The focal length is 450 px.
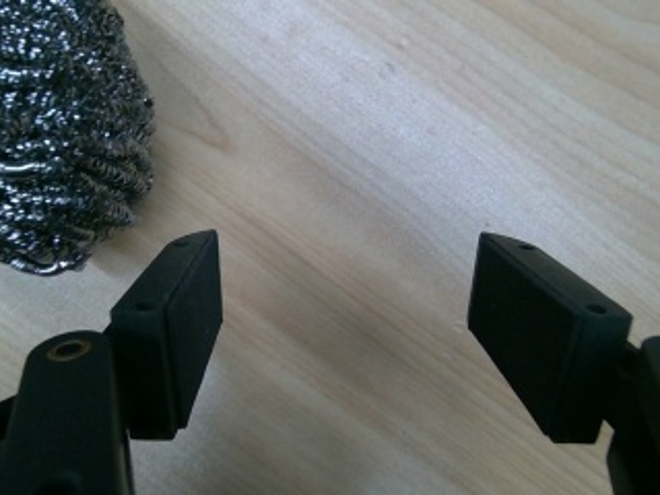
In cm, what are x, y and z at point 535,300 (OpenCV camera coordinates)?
(3.6, 0.9, 8.1)

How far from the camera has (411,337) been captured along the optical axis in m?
0.133

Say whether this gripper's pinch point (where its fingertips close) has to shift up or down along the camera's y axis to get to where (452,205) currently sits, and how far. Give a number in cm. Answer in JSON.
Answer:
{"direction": "up", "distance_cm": 2.1}

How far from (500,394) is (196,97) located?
0.125m

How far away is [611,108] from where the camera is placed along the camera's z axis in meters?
0.143

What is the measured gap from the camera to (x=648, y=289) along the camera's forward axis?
143 millimetres

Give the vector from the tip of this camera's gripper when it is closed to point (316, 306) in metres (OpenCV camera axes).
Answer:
(-0.007, 0.008, 0.017)

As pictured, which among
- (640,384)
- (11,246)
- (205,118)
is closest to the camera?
(640,384)

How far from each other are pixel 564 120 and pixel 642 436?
104mm

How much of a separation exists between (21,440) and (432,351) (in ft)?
0.352

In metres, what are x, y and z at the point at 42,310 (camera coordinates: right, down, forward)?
(-0.080, 0.017, 0.119)

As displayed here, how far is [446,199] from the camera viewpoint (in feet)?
0.443

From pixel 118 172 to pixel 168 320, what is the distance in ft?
0.146

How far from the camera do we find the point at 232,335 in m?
0.126

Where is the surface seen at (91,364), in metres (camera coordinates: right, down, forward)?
(-0.034, 0.017, 0.062)

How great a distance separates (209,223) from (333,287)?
40mm

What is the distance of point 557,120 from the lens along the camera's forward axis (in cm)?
14.0

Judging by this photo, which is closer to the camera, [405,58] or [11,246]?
[11,246]

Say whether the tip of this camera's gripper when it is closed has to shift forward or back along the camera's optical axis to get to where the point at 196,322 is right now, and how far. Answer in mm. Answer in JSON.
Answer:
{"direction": "back", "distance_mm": 30}

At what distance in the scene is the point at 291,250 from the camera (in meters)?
0.129

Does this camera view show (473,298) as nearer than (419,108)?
Yes

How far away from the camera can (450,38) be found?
0.449 ft

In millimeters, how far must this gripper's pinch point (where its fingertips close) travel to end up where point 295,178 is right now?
36

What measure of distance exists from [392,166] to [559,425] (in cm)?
8.1

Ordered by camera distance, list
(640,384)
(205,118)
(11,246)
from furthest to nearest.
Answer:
(205,118) > (11,246) > (640,384)

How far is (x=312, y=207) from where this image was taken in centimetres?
13.0

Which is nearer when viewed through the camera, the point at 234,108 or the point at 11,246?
the point at 11,246
